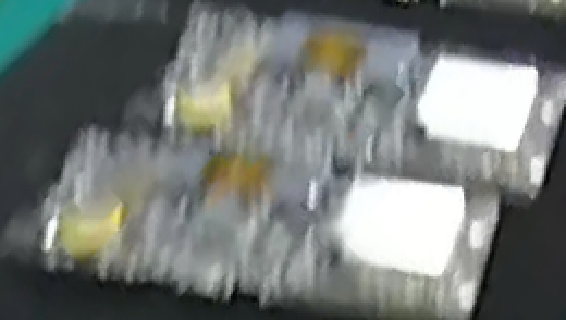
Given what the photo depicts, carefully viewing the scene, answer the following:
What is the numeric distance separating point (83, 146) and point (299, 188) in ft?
0.27

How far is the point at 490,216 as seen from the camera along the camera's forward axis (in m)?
0.47

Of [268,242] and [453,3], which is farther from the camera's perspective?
[453,3]

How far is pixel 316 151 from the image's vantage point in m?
0.50

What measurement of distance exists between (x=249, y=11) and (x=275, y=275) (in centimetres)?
14.7

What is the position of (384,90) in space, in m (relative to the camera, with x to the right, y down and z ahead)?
(0.038, -0.026, 0.519)

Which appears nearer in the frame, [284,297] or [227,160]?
[284,297]

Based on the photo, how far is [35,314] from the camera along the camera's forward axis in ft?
1.46

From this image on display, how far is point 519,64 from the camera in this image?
50.9 centimetres

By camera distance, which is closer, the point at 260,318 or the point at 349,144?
the point at 260,318

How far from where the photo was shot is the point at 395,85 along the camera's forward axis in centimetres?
51.9

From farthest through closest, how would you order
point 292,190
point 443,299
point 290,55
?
1. point 290,55
2. point 292,190
3. point 443,299

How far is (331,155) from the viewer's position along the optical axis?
498 millimetres

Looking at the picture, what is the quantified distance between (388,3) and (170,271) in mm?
167

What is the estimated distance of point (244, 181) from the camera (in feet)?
1.59

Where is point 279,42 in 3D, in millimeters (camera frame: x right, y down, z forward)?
(-1, -45, 540)

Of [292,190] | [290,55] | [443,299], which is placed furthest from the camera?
[290,55]

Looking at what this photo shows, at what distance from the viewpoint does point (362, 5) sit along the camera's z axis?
1.826 ft

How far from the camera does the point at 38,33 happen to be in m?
0.57

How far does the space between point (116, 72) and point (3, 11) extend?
0.07 m

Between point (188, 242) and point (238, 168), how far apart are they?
4.1 centimetres

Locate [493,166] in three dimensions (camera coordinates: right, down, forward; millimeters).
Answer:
(74, 2, 491)

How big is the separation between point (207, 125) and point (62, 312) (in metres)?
0.10
